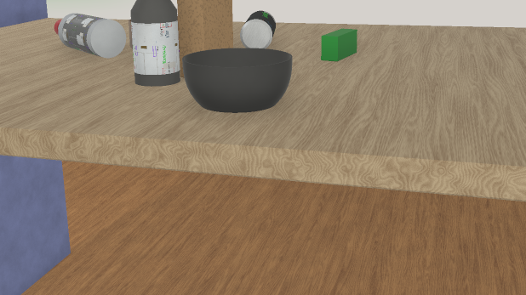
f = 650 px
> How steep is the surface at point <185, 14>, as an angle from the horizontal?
90°
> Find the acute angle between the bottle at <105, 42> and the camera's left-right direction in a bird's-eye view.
51°
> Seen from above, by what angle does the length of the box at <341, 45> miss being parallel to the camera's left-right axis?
63°
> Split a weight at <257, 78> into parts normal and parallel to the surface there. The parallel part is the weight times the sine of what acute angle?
86°
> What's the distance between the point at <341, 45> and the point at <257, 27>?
15.2 cm
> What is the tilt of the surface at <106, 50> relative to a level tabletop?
90°
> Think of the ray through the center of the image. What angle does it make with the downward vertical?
72°
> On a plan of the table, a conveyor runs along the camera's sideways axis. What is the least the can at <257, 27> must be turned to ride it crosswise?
4°
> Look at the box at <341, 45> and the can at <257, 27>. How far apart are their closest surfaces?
10.3 cm
